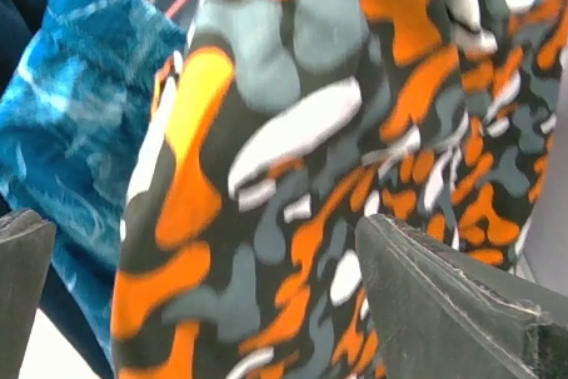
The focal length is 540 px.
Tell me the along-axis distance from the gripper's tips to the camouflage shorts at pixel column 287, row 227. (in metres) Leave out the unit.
0.012
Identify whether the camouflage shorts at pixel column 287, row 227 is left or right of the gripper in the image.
right
